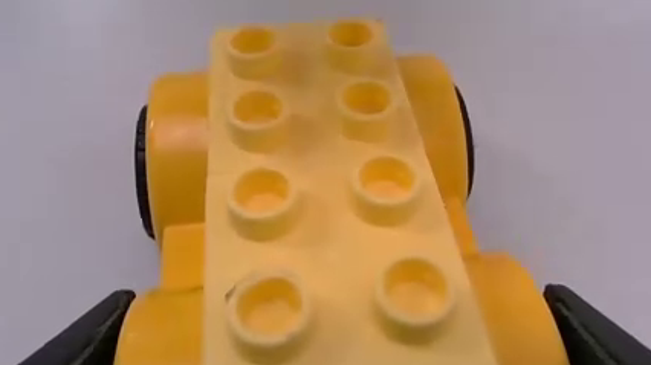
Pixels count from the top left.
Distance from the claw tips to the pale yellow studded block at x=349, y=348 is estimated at 1.3in.
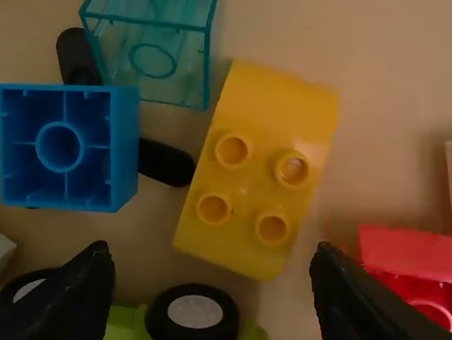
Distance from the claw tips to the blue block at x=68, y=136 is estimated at 2.0in.
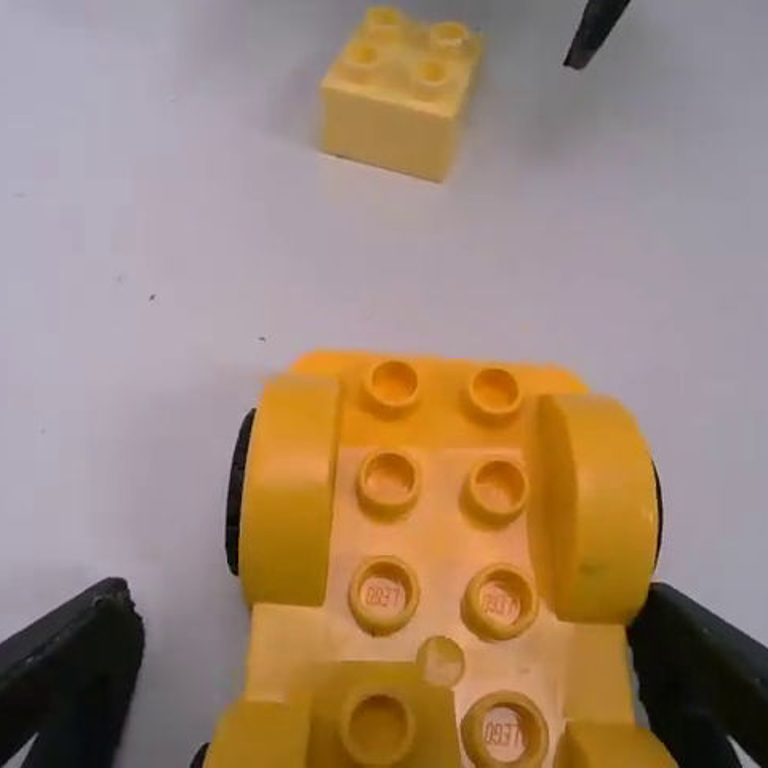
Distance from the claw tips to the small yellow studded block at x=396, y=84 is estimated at 4.5in.
